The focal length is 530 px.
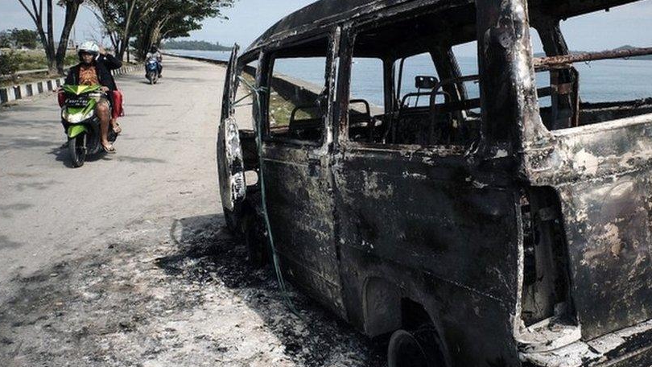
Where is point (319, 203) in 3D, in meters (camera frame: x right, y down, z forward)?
(-0.03, 0.11, 2.87)

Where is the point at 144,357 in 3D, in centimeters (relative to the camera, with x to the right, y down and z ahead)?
(-100, 96, 299)

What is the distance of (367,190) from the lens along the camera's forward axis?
2.43 metres

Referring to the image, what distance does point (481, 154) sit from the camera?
5.94 feet

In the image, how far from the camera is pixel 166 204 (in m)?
6.08

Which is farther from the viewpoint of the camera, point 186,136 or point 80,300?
point 186,136

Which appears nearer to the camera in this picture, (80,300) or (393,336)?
(393,336)

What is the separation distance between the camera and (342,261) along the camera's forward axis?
9.04ft

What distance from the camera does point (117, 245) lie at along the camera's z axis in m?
4.82

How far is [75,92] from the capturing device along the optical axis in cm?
789

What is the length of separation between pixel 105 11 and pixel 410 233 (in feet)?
143

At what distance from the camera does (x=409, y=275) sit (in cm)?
225

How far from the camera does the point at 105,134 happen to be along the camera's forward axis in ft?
27.2

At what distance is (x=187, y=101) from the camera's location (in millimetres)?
17040

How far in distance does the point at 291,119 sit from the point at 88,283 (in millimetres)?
1927

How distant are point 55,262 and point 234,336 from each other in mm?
2066

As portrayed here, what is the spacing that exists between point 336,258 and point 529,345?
4.13ft

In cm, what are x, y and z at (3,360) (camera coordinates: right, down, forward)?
(-176, 96, 298)

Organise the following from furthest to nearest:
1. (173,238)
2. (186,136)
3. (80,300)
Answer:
(186,136) → (173,238) → (80,300)

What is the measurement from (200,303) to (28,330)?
3.34 feet

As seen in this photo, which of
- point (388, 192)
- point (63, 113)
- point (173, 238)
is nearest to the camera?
point (388, 192)

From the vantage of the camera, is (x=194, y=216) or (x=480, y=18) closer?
(x=480, y=18)

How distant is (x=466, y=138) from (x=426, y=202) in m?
1.97
